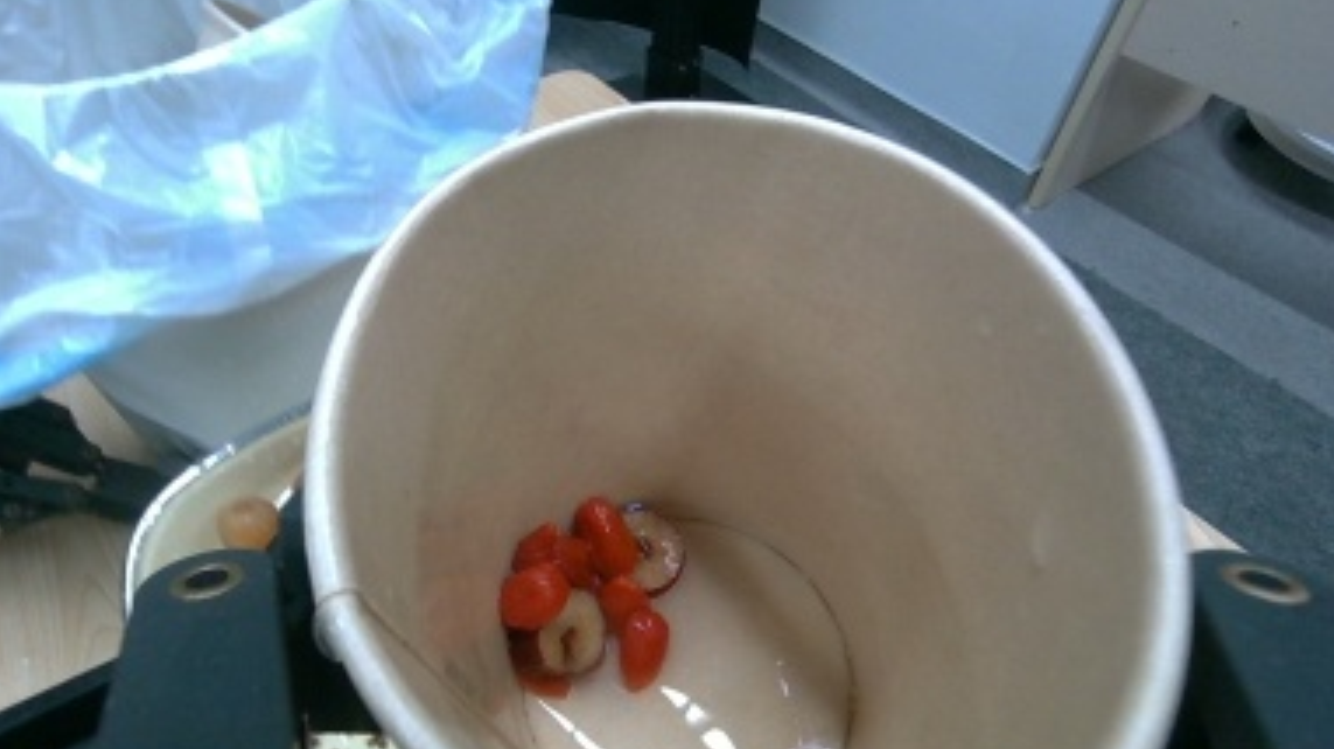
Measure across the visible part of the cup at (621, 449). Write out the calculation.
Actual size ≈ 7.7 cm
Opposite edges: (309, 449), (1164, 449)
Size in pixels = 1164 - 309 = 855 px
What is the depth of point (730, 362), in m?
0.139
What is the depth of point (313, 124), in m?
0.227
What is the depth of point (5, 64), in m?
0.311
